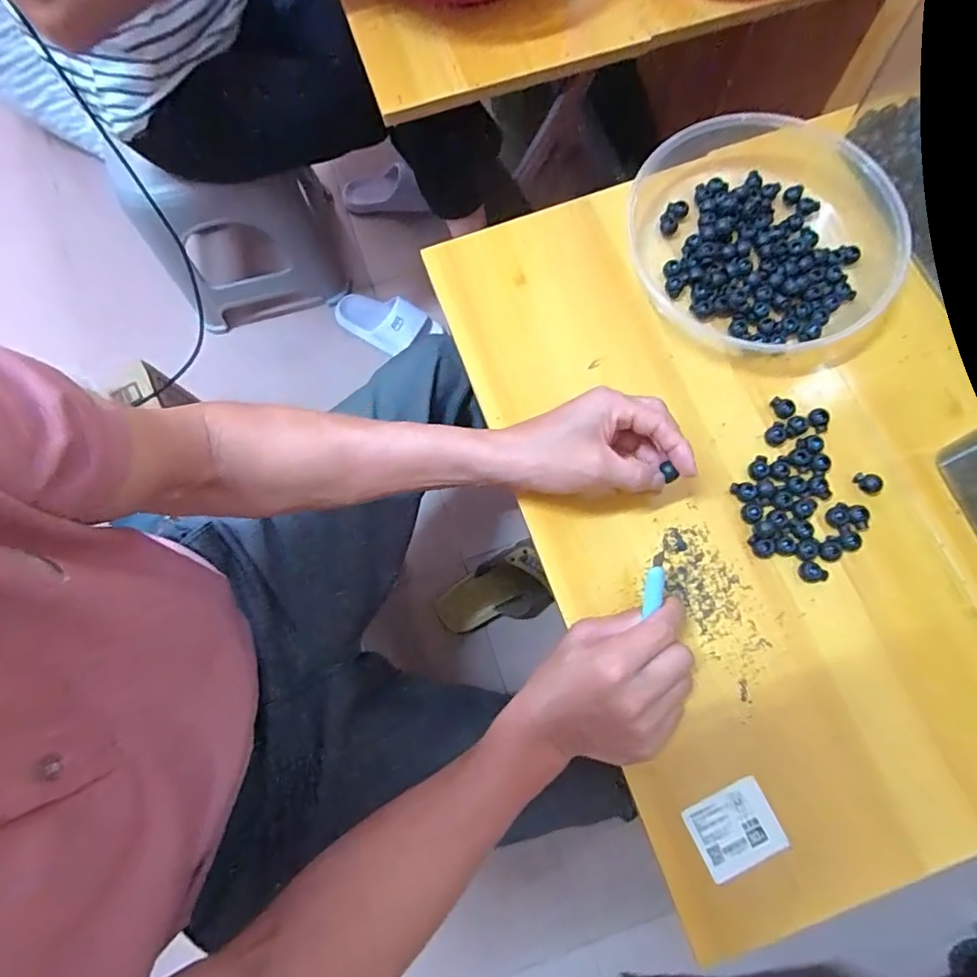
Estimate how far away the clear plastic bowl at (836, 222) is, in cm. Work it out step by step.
Edge pixels: (628, 233), (911, 233)
True size ≈ 24.9 cm
Size in pixels = 911 − 628 = 283 px
Focal length ≈ 510 px
Distance from the camera = focal length × true size ÷ size in pixels = 510 × 24.9 ÷ 283 = 44.9 cm
